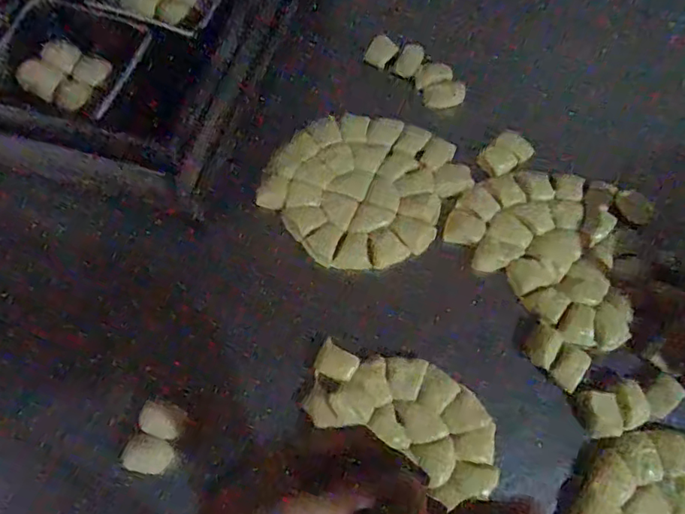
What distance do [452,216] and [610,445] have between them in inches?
10.25

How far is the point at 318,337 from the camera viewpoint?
53.6 cm

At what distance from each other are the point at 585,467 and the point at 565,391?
66 mm

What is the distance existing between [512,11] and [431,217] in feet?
0.86

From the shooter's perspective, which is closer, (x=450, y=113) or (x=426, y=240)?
(x=426, y=240)

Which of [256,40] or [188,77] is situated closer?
[188,77]

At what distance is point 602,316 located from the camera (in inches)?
21.17

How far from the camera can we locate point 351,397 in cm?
50.1

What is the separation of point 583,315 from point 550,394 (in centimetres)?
8.3

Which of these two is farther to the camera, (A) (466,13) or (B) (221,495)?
(A) (466,13)

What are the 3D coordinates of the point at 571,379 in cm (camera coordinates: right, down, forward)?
(21.7, 11.6, 52.1)

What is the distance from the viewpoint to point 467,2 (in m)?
0.63

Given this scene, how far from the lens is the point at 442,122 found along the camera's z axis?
0.62m

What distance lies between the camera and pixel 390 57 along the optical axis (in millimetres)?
638

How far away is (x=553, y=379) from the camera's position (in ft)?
1.72

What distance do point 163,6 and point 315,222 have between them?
25.5cm

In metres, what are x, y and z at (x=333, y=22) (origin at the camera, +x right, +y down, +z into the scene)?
(-0.010, -0.266, 0.627)

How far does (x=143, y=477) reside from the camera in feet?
1.60

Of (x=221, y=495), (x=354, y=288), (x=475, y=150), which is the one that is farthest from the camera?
(x=475, y=150)

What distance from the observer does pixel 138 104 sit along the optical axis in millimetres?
494

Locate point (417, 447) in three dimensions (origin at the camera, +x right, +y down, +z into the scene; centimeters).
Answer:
(6.7, 17.1, 49.5)

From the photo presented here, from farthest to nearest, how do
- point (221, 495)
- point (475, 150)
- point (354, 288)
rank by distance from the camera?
1. point (475, 150)
2. point (354, 288)
3. point (221, 495)

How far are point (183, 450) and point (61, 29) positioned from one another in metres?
0.40
